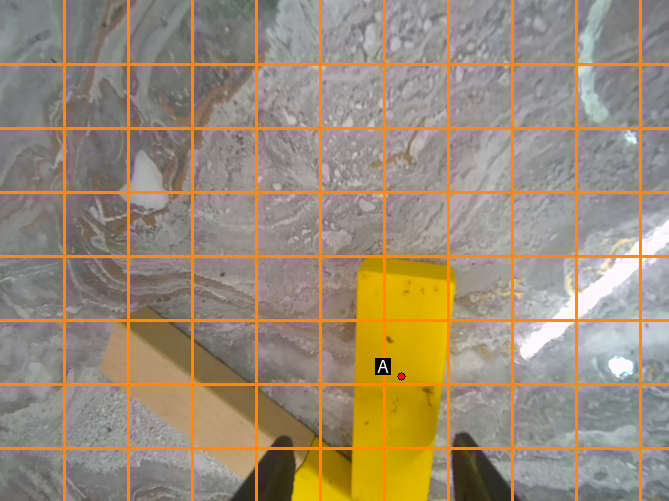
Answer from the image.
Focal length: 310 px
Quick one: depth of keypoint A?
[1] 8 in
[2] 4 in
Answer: 2
